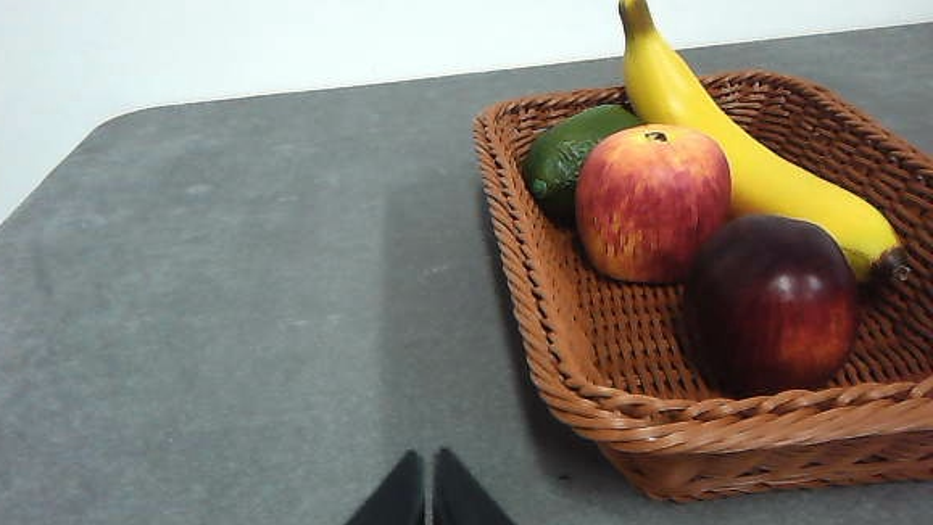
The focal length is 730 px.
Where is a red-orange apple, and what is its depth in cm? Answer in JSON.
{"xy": [655, 182], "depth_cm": 31.5}
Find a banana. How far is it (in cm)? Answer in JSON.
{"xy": [666, 92], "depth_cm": 39.2}
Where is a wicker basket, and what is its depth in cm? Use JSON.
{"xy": [613, 374], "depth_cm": 30.1}
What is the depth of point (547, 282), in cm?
27.1
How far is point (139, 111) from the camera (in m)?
0.71
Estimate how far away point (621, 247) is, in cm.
33.4
